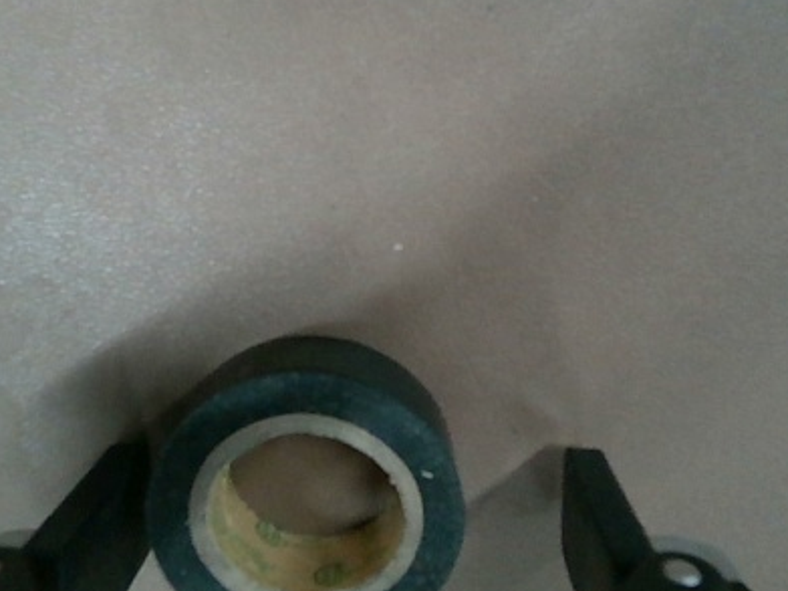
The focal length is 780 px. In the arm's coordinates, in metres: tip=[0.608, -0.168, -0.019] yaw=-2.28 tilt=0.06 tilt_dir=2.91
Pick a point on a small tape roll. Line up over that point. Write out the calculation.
Small tape roll: at (285, 585)
Where the gripper would land: (356, 505)
Gap right in the image ~ -0.011 m
Gap up in the image ~ 0.002 m
Image right, in the arm's axes = (cos(yaw), sin(yaw)) = (cos(-2.28), sin(-2.28)) = (-0.651, -0.759)
Image up, in the arm's axes = (-sin(yaw), cos(yaw)) = (0.759, -0.651)
Move = gap right * image right + gap up * image up = -0.011 * (-0.651, -0.759) + 0.002 * (0.759, -0.651) = (0.009, 0.007) m
Goal = tip + move = (0.608, -0.168) + (0.009, 0.007) = (0.617, -0.161) m
Length of the move = sqrt(0.009**2 + 0.007**2) = 0.011 m
Lined up before the move (within 0.02 m)? 0.011 < 0.02, so yes
